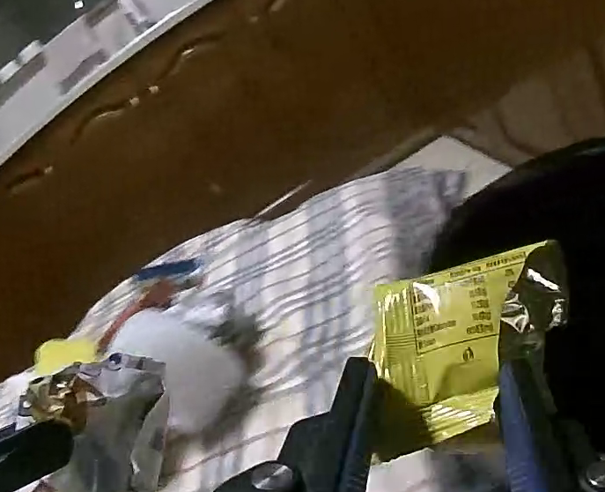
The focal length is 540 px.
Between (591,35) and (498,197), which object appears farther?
(591,35)

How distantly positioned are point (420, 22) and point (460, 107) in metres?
0.260

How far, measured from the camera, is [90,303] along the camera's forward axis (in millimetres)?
1715

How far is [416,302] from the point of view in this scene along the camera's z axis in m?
0.140

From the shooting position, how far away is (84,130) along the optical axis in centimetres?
152.2

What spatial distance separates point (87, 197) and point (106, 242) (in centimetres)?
15.2

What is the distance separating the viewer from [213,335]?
0.350 m

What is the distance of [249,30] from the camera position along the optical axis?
148.3 cm

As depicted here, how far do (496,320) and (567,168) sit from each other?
191mm

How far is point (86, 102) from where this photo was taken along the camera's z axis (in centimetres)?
149.7

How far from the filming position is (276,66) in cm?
153.1

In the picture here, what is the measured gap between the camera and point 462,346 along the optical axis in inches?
5.03

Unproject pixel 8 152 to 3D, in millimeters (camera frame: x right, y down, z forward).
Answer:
(-939, -273, 1511)

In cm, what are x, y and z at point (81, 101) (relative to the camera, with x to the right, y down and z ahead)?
(-67.7, -41.1, 149.4)

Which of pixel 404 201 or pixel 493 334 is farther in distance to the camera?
pixel 404 201

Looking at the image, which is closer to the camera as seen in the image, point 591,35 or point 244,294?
point 244,294

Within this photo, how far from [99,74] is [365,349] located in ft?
4.762
